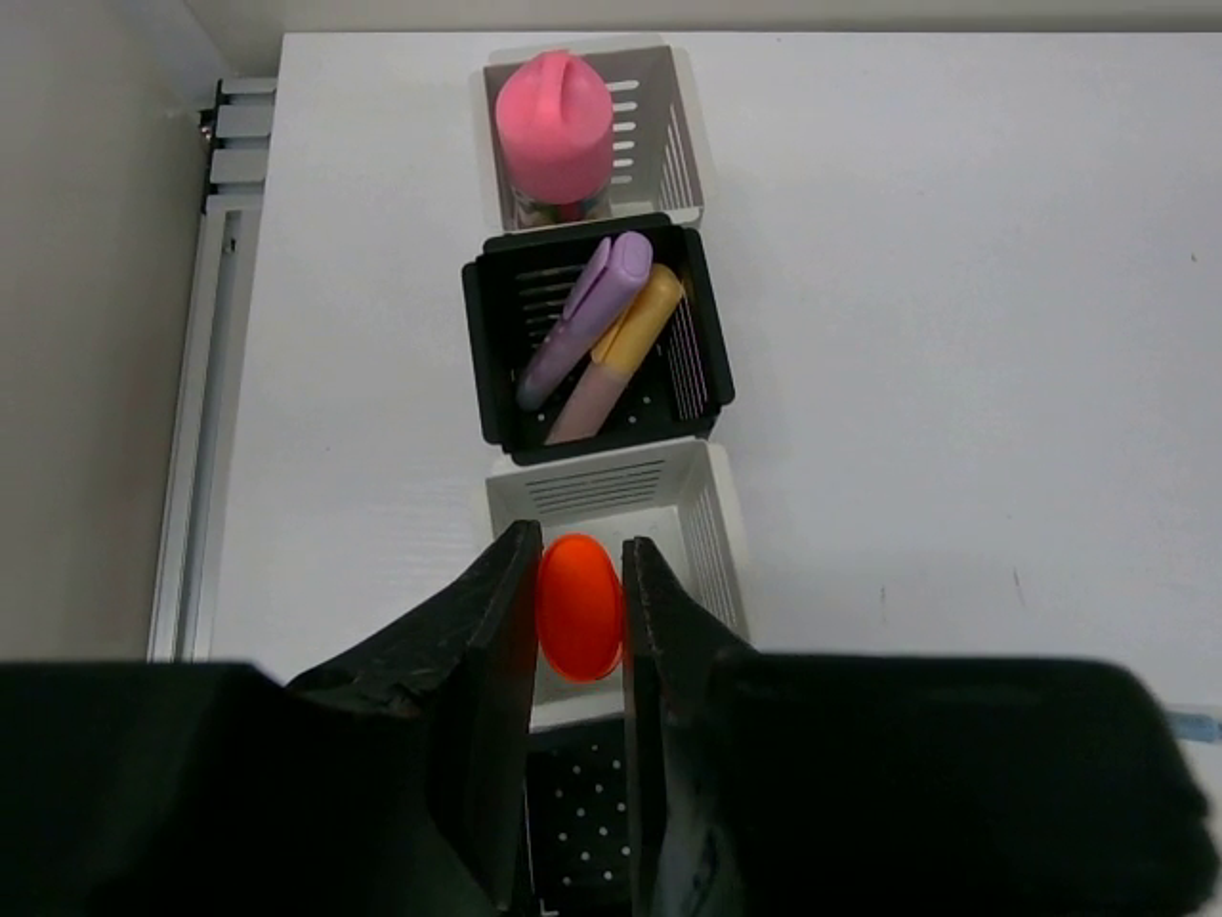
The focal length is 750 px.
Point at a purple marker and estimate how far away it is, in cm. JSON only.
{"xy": [613, 277], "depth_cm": 26.2}
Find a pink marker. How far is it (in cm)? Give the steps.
Location: (554, 106)
Endpoints: (500, 143), (612, 131)
Size in the image = √((612 - 500)² + (143 - 131)²) = 113 px
Actual size ≈ 4.0 cm
Depth = focal length · actual size / size in the image = 750 · 4.0 / 113 = 26.5 cm
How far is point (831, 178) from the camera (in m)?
0.399
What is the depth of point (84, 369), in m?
0.332
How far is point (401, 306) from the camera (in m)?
0.377
